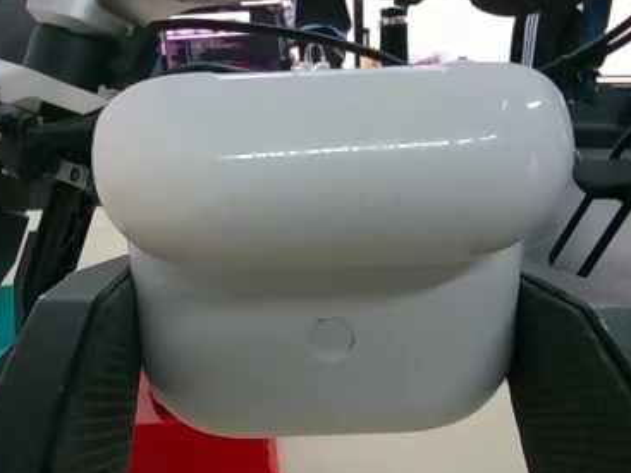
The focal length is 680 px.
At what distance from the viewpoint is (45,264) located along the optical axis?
296 millimetres

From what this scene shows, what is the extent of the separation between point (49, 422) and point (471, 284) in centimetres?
4.9

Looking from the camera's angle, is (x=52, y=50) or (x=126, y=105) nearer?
(x=126, y=105)

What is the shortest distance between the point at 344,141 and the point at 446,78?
0.016 meters

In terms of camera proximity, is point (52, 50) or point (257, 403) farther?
point (52, 50)

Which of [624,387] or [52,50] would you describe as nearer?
[624,387]

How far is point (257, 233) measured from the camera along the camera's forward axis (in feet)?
0.240

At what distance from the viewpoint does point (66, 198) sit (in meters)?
0.276

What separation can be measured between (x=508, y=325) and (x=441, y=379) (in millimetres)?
11

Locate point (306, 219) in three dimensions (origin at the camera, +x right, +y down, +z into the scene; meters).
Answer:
(-0.001, -0.002, 0.073)

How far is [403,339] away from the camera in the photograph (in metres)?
0.085

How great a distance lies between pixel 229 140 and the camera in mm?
73

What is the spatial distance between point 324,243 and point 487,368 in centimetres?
3.0

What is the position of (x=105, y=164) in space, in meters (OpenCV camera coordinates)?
(-0.024, -0.008, 0.076)

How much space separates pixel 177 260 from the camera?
3.08 inches

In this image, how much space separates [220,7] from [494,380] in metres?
0.274

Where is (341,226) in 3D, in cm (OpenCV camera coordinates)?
(0.3, -0.1, 7.3)

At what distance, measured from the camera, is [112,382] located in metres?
0.078

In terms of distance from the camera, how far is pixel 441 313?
83 mm

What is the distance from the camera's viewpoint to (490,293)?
8.4 centimetres

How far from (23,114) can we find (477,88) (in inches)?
8.12
